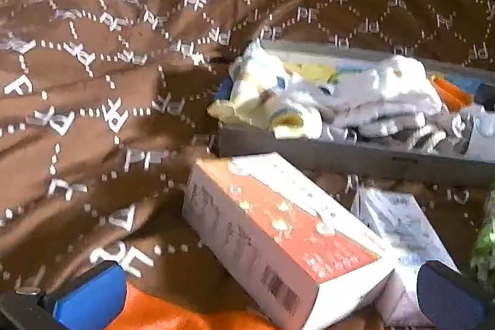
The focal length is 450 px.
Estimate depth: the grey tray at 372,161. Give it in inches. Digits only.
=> 15.5
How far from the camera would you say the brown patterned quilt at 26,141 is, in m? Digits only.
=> 0.285
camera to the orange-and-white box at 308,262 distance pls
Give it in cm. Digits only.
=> 24.0
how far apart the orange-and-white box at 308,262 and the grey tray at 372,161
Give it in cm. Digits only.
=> 17.7
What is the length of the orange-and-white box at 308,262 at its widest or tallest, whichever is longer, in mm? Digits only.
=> 139
